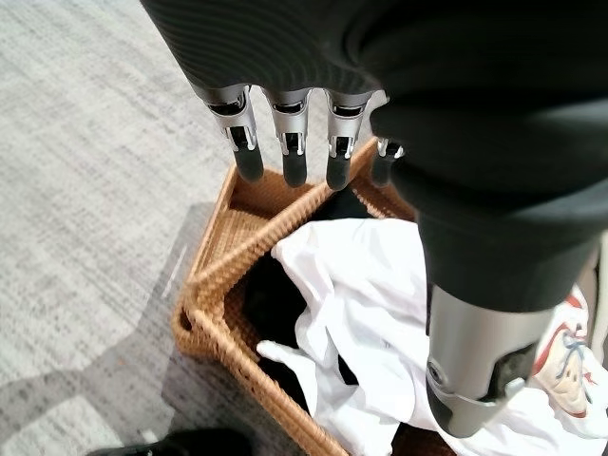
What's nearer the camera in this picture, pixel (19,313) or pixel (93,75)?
pixel (19,313)
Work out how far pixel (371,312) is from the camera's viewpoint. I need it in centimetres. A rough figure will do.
27 cm
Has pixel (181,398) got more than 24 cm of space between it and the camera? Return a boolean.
true
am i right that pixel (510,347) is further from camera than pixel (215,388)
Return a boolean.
false
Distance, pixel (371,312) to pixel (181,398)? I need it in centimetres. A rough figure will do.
32 cm
